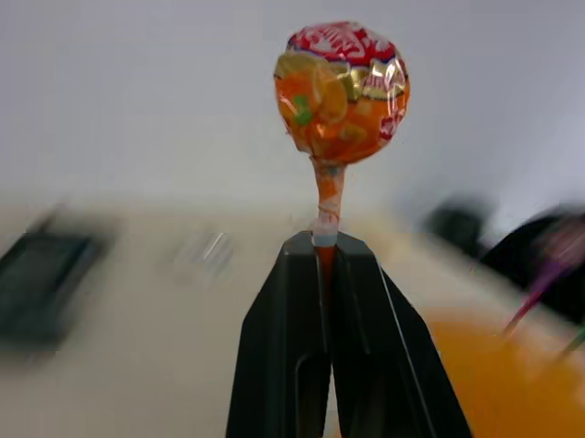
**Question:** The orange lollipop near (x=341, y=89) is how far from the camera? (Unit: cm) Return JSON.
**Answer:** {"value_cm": 7.6}

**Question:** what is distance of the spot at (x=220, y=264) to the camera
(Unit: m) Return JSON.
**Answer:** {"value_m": 0.492}

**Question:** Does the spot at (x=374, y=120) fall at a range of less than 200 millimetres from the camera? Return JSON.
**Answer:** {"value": true}

